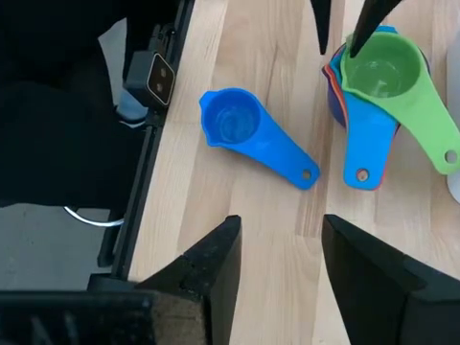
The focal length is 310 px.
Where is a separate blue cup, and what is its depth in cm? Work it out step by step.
Position in the image: (241, 129)
Endpoints: (201, 105), (309, 157)
Apparent size = √((309 − 201)² + (157 − 105)²) = 120 px
Actual size ≈ 12.0 cm
Depth = focal length × actual size ÷ apparent size = 310 × 12.0 ÷ 120 = 31.0 cm
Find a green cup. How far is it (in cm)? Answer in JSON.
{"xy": [386, 76], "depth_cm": 28.3}
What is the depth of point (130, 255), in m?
0.319
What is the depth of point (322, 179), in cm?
30.7
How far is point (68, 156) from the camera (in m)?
0.355
